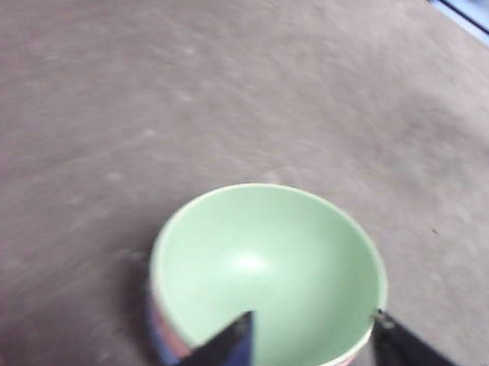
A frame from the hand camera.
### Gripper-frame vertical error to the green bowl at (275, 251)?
Down by 5.8 cm

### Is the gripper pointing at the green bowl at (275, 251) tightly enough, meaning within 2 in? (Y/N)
N

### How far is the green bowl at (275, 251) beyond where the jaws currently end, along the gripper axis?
Approx. 19.1 cm

